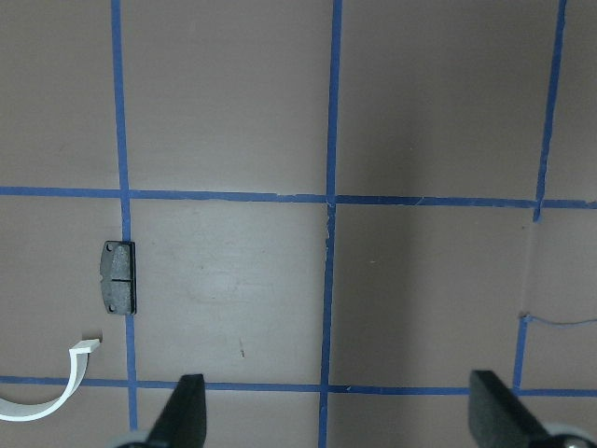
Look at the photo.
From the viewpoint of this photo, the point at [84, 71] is nineteen inches away.
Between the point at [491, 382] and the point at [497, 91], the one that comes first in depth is the point at [491, 382].
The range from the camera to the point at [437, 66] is nineteen inches.
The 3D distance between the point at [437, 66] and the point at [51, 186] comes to eighteen inches.
